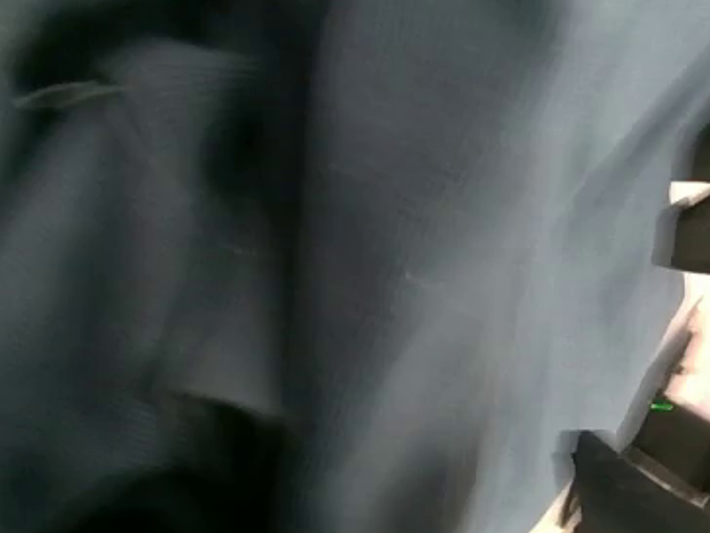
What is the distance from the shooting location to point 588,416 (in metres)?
0.182

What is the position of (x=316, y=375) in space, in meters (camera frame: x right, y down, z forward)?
(-0.004, 0.013, 0.088)

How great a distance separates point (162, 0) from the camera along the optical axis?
0.272ft

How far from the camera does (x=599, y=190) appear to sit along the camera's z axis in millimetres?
143

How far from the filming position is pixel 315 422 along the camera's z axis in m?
0.091

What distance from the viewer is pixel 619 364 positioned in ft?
0.612

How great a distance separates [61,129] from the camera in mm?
77

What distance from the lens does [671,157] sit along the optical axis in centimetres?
17.1

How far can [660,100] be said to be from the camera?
5.54 inches

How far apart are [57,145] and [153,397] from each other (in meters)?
0.028

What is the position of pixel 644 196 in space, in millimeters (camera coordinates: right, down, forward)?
(64, -16, 165)

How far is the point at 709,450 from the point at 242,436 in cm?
52.9

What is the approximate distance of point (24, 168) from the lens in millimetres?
76

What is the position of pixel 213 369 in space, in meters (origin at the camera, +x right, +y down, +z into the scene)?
(-0.016, 0.012, 0.086)
